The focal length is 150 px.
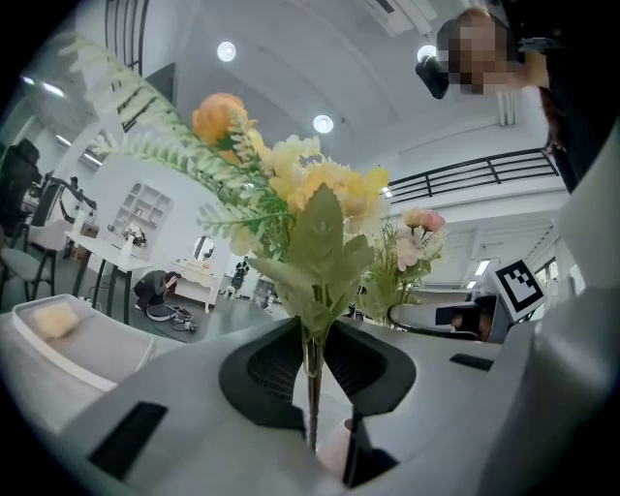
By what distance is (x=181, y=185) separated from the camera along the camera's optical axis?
7.273 ft

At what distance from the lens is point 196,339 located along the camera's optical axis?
1.220 m

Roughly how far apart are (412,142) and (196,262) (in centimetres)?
563.2

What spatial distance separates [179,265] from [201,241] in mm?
665

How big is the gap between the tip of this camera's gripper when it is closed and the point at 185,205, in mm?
3448

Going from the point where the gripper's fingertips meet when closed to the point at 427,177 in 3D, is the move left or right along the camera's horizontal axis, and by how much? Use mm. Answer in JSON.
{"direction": "right", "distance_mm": 2077}

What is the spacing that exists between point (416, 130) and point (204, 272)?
18.666 ft

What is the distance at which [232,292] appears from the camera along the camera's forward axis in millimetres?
4100

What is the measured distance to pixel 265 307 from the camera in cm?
501.8

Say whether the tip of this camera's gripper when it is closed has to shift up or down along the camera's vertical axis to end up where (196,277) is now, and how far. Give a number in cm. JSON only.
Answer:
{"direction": "down", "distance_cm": 51.5}

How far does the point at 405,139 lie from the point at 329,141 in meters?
2.206

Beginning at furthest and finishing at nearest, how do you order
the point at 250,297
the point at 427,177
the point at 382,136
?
the point at 250,297, the point at 382,136, the point at 427,177

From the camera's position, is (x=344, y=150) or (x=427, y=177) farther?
(x=344, y=150)

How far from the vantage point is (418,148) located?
2772 millimetres

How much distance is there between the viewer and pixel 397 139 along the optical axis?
304.2 cm

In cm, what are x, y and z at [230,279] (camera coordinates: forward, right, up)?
(435.8, -266.5, -108.7)

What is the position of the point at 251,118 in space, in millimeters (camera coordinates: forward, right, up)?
(3664, -1964, 4169)

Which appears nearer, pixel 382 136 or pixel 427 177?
pixel 427 177

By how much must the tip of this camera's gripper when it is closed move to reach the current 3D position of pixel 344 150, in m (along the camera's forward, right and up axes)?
(3.978, 1.024, 3.084)

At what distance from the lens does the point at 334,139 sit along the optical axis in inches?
151.51

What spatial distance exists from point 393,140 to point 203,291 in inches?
226.29

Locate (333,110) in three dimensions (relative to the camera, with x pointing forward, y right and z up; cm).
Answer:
(309.3, 59.5, 366.8)

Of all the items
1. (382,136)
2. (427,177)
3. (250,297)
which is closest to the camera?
(427,177)

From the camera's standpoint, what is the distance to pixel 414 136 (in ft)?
8.856

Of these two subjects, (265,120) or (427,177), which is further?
(265,120)

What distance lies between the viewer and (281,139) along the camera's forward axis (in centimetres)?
430.2

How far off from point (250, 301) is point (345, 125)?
6.488 meters
